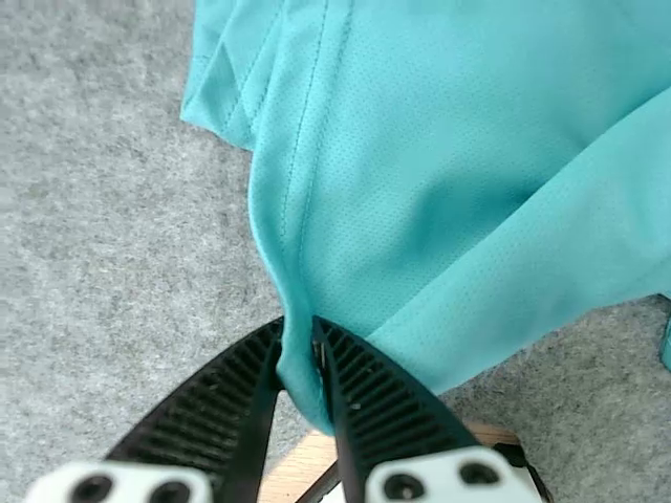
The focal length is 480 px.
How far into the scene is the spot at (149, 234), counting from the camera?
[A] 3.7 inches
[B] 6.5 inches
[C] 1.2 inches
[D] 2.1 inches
B

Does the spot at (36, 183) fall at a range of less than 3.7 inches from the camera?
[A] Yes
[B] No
B

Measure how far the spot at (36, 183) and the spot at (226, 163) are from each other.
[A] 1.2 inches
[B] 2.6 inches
B

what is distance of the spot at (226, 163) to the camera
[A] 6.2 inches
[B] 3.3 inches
A

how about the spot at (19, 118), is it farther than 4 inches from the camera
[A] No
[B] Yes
B

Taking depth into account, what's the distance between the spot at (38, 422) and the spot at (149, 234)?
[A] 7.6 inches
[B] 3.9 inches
B

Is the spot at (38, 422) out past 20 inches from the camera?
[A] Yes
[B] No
B

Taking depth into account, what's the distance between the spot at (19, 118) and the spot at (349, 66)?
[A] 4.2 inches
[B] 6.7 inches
A

